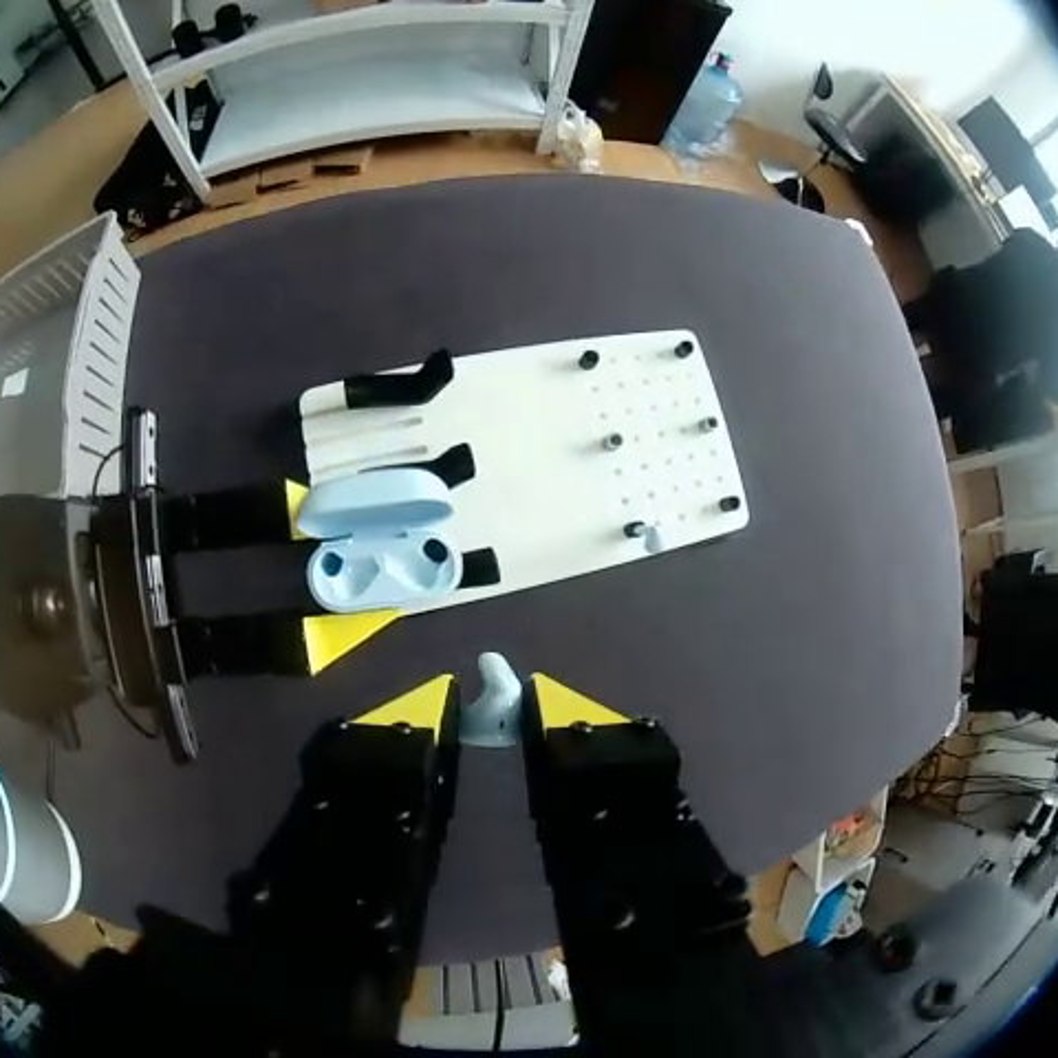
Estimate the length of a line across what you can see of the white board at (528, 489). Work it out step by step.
Actual size ~ 15.8 cm
Edges: (499, 351), (548, 582)
Apparent size = sqrt((548 - 499)**2 + (582 - 351)**2) = 236 px
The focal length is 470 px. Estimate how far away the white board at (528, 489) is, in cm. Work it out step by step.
Distance from the camera = focal length * actual size / apparent size = 470 * 15.8 / 236 = 31.5 cm
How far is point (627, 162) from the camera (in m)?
1.224
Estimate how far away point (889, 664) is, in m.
0.329
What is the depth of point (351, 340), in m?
0.299
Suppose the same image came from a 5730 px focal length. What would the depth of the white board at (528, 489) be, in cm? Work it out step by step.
Distance from the camera = focal length * actual size / apparent size = 5730 * 15.8 / 236 = 383.6 cm
